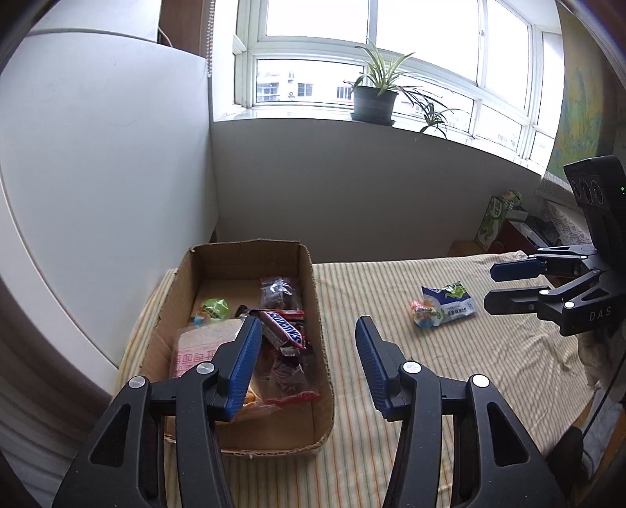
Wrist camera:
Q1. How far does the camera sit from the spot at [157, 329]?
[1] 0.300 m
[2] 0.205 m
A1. 2

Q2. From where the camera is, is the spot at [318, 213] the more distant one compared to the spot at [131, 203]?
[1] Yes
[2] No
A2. 1

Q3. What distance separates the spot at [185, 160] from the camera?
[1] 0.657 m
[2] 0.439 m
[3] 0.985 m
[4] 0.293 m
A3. 2

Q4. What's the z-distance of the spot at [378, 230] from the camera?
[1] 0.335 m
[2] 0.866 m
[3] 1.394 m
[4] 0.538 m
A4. 2

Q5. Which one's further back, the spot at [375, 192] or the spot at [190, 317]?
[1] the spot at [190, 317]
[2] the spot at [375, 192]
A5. 2

